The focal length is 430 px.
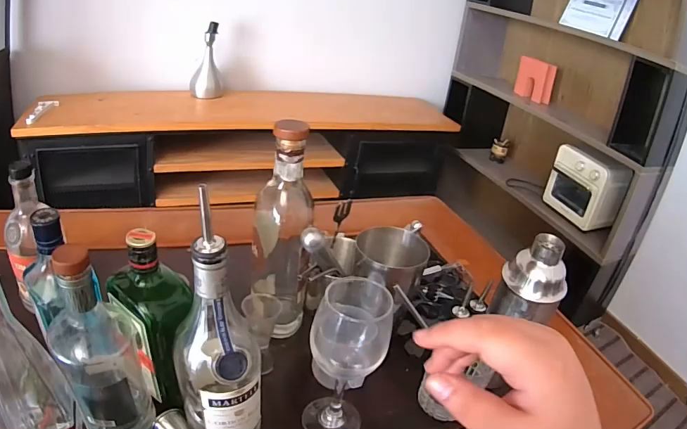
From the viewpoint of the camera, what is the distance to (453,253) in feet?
2.84

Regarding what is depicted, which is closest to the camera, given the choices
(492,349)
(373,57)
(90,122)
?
(492,349)

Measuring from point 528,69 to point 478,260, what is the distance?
1432 mm

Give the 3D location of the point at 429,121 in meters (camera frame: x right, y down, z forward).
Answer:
(0.381, -0.409, 1.865)

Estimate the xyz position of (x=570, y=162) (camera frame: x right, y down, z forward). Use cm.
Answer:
(92.9, -19.8, 158.7)

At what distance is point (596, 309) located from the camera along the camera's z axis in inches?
66.59

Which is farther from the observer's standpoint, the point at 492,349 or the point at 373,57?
the point at 373,57

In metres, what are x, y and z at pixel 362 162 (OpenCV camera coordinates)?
(0.078, -0.218, 1.801)

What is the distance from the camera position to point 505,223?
2021mm

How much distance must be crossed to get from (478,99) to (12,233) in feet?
6.83

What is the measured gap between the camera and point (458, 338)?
0.695 feet

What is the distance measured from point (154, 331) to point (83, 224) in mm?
442

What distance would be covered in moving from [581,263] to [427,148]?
858 millimetres

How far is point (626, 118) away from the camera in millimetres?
1294

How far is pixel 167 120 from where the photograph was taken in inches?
56.86

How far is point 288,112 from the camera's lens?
1.65 m

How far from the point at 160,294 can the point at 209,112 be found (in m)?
1.32

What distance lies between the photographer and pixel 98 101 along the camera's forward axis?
137.4cm

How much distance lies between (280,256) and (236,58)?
4.537ft

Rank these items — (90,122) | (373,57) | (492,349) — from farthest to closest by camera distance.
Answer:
(373,57) → (90,122) → (492,349)

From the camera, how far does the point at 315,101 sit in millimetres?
1770

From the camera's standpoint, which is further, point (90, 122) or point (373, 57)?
point (373, 57)
